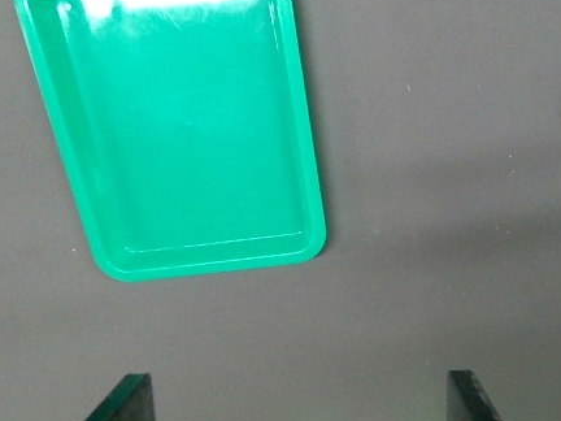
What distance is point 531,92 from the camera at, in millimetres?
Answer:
I'd estimate 492 millimetres.
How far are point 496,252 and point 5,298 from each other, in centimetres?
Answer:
approx 59.5 centimetres
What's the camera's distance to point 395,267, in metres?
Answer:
Point 395,267 sits about 0.573 metres away.
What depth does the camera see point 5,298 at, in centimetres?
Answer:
Close to 65.4 centimetres.
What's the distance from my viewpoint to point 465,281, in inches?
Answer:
I'd estimate 22.4 inches.
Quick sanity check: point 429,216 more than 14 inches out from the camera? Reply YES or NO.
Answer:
YES.
